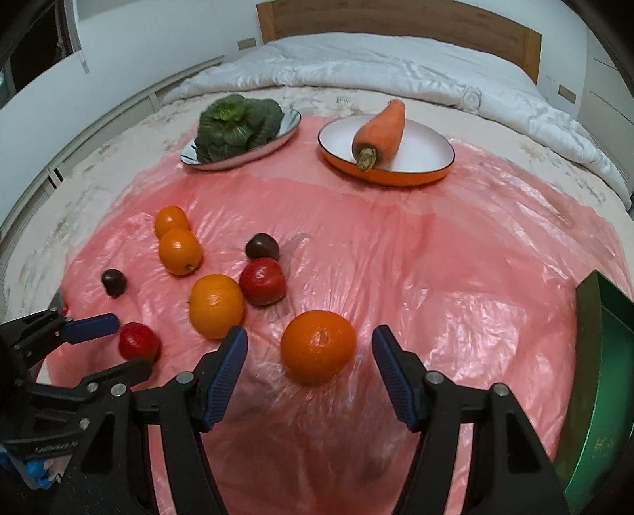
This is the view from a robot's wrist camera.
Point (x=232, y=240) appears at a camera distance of 8.2 in.
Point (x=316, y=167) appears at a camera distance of 10.4 in.
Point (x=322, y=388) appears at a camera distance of 5.1 in.
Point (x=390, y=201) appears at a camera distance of 8.6 in.
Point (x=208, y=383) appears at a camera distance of 2.9 in.
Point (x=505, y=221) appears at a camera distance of 7.1 in.
